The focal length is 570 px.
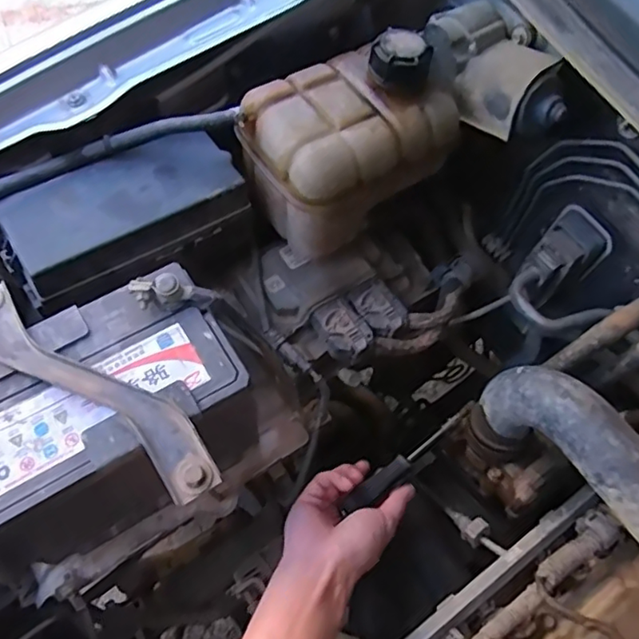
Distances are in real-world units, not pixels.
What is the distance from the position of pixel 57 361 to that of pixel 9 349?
0.037 meters

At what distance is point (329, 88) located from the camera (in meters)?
0.542

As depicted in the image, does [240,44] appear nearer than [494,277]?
Yes

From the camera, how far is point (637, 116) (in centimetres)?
45.2

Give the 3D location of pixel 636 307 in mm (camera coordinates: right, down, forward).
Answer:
(312, -11, 566)

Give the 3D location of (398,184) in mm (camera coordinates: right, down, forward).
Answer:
(79, -135, 575)

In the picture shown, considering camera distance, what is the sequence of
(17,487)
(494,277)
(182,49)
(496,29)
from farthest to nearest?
(494,277) → (496,29) → (182,49) → (17,487)

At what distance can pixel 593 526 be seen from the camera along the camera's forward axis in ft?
1.809

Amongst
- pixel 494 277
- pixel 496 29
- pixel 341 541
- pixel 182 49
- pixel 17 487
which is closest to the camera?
pixel 17 487

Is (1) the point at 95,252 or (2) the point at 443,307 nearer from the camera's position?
(1) the point at 95,252

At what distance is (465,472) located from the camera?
2.112 ft

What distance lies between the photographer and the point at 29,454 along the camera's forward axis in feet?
1.288

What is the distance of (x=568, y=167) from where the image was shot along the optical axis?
59.0cm

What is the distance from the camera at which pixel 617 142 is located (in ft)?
1.818

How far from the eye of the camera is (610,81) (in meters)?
0.472

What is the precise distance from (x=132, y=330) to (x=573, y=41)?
1.445 ft

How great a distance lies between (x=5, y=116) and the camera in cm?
48.9

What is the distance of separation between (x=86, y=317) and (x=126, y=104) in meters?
0.214

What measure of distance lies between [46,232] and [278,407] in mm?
289

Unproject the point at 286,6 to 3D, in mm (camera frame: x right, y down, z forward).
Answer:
(-32, -306, 562)

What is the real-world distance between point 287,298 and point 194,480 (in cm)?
28.3

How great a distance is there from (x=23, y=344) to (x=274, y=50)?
1.245ft

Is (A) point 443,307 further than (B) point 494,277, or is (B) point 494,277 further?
(B) point 494,277
